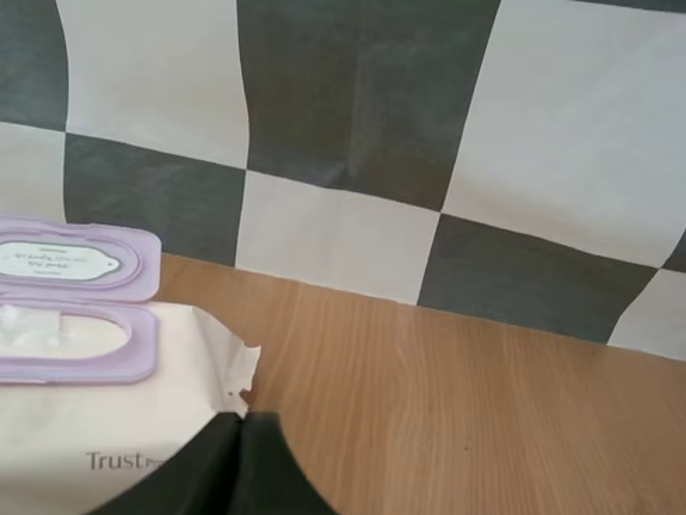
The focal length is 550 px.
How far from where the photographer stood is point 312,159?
1.351 feet

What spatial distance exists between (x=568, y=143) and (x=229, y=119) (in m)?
0.237

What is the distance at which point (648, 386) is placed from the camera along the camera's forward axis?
40.6 cm

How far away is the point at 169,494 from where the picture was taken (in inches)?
2.79

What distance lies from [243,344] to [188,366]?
0.265 feet

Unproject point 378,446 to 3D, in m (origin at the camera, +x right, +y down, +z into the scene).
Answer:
(0.020, 0.109, 0.309)

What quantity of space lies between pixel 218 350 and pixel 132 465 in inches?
3.67

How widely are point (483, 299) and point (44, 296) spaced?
321 millimetres

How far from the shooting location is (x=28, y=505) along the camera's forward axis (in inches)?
7.31

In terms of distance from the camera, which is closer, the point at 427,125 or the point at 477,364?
the point at 427,125

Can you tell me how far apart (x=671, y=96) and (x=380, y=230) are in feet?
0.674

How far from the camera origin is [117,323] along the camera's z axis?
25.1 centimetres

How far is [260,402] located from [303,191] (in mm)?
174

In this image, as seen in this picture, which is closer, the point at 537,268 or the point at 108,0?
the point at 108,0

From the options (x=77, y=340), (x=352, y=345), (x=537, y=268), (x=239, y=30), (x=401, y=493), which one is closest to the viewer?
(x=77, y=340)

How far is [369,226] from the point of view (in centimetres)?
43.2

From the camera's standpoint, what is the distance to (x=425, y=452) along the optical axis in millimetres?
311

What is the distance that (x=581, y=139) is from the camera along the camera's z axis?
36.1 cm

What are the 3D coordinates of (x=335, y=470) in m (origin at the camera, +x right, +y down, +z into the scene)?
(-0.004, 0.115, 0.287)

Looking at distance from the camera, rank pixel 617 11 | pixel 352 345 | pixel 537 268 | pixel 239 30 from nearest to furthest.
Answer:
pixel 617 11
pixel 239 30
pixel 352 345
pixel 537 268

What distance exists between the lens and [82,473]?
190 millimetres

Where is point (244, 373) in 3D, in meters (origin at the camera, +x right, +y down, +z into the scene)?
(-0.054, 0.064, 0.295)

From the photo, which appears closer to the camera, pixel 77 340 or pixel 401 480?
pixel 77 340
